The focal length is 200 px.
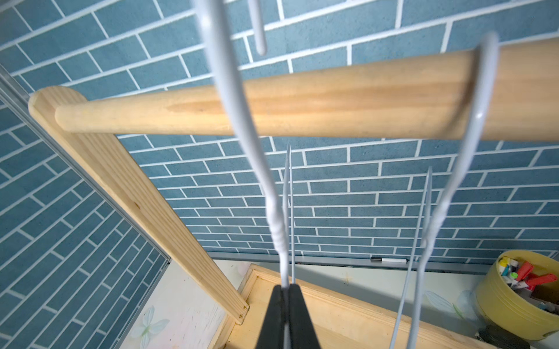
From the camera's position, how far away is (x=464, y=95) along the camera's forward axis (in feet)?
0.219

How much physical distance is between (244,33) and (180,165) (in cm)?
34.0

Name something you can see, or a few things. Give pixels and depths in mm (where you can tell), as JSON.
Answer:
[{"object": "white wire hanger", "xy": [276, 223]}, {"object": "yellow cup", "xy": [508, 305], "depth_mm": 373}]

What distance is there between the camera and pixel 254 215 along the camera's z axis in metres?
0.584

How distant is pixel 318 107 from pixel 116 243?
2.597 ft

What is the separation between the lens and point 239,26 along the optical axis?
0.978 ft

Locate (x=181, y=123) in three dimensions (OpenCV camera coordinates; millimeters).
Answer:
(-68, -36, 132)

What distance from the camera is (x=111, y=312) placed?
0.601m

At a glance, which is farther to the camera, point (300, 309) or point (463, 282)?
point (463, 282)

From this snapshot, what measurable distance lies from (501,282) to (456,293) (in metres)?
0.146

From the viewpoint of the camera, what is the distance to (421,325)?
1.408 ft

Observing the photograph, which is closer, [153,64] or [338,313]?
[153,64]

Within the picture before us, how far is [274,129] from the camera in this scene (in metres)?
0.105

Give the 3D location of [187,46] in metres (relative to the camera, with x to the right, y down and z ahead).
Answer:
(-0.156, -0.208, 0.326)

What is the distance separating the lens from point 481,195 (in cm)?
39.3

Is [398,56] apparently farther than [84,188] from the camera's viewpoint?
No

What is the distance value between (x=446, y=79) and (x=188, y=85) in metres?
0.404

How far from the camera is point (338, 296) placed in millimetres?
504
